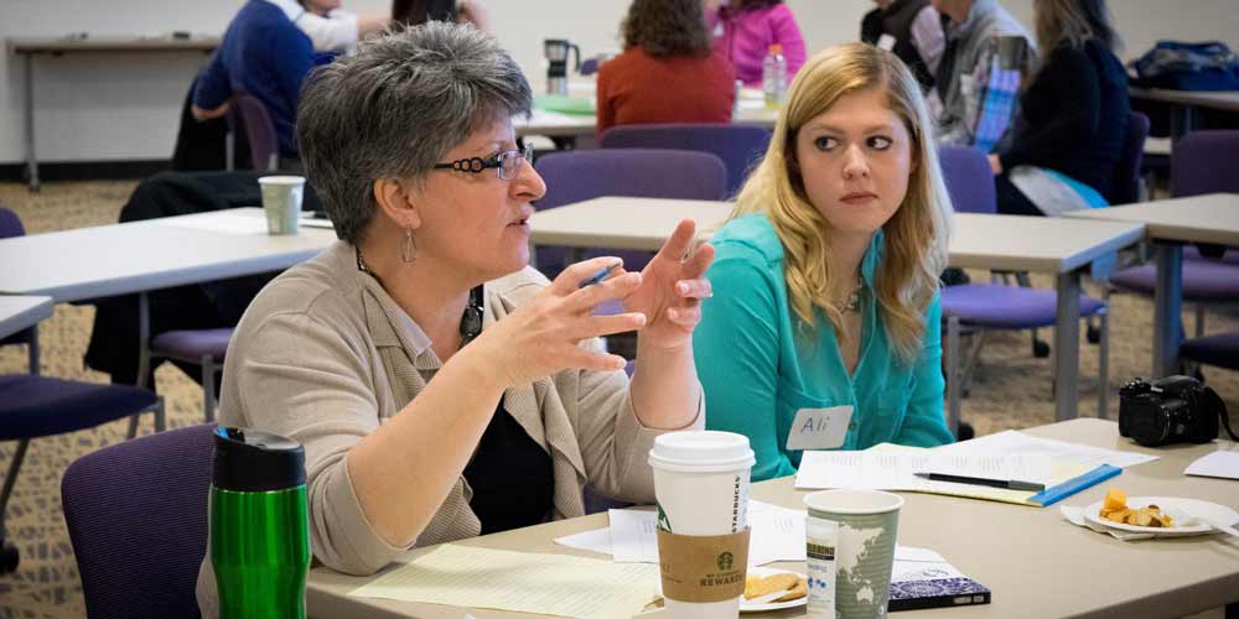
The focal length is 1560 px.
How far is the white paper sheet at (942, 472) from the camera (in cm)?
212.1
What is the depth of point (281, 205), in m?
3.777
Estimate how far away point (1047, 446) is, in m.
2.236
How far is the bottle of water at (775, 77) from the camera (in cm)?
708.6
